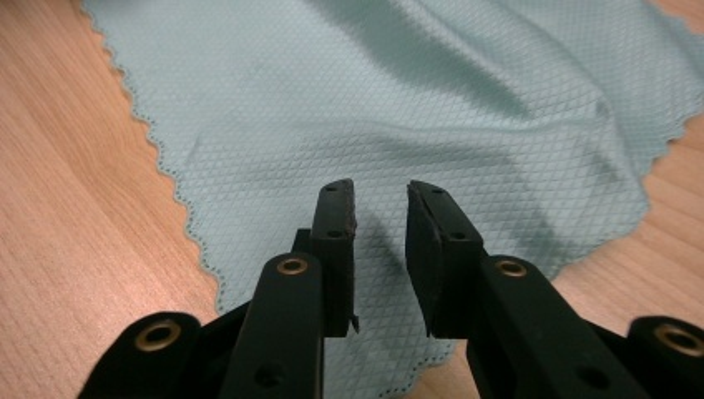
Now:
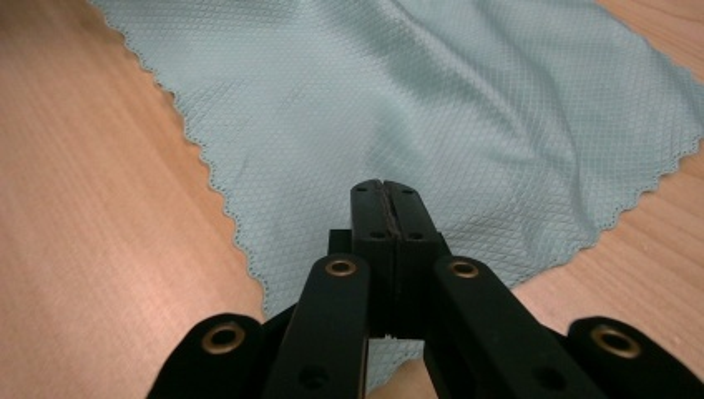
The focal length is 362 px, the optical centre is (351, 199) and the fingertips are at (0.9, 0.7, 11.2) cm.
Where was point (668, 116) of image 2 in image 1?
[665, 74]
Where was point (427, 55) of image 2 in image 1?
[406, 20]
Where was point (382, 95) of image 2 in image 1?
[361, 69]
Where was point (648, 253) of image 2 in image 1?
[648, 243]
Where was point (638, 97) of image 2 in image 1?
[631, 54]
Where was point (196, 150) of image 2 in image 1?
[144, 128]
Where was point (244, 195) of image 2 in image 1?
[198, 178]
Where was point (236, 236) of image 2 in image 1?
[188, 225]
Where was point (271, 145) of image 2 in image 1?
[229, 122]
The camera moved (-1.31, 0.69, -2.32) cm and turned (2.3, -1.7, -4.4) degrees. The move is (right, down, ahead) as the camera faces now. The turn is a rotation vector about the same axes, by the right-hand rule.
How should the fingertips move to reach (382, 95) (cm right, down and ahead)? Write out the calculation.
Match in image 1: (361, 69)
Lens distortion: small
Corrected for the turn = (361, 69) rotated by (-2.3, 1.7, 4.4) degrees = (381, 87)
Shift in y = 87 - 95 = -8 px, too small to triangulate
Depth: about 17.3 cm
Right of the camera = (x - centre x) * depth / focal length = (382 - 351) * 17.3 / 362 = 1.5 cm
Down from the camera = (y - centre y) * depth / focal length = (95 - 199) * 17.3 / 362 = -5.0 cm
From the fingertips = (right, down, depth) - fingertips = (1.5, -5.0, 17.3) - (0.9, 0.7, 11.2) = (0.6, -5.7, 6.1) cm
Between the fingers? no
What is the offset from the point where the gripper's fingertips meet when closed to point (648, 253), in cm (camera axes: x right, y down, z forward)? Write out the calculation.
Match in image 1: (648, 243)
Lens distortion: small
Corrected for the turn = (648, 243) rotated by (-2.3, 1.7, 4.4) degrees = (664, 283)
Shift in y = 283 - 253 = 30 px
Pixels from centre = 283 - 199 = 84 px
Depth = (focal length * move down - pixels from centre * move ahead) / shift = (362 * 0.69 - 84 * (-2.32)) / 30 = (249.78 - (-194.88)) / 30 = 444.66 / 30 = 14.8 cm
Right of the camera: about 12.3 cm
Down from the camera: about 2.2 cm
From the fingertips = (right, down, depth) - fingertips = (12.3, 2.2, 14.8) - (0.9, 0.7, 11.2) = (11.4, 1.5, 3.6) cm
Between the fingers? no
